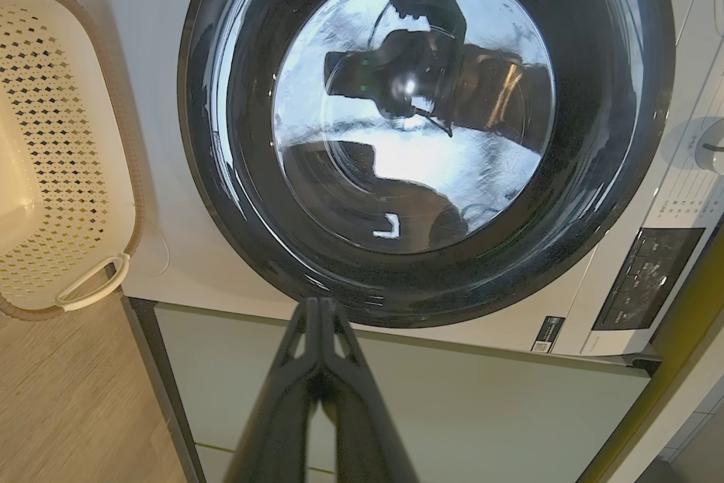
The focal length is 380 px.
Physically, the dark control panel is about one hundred forty millimetres in length.
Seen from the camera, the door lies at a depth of four hundred forty-eight millimetres.
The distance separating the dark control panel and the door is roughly five hundred three millimetres.
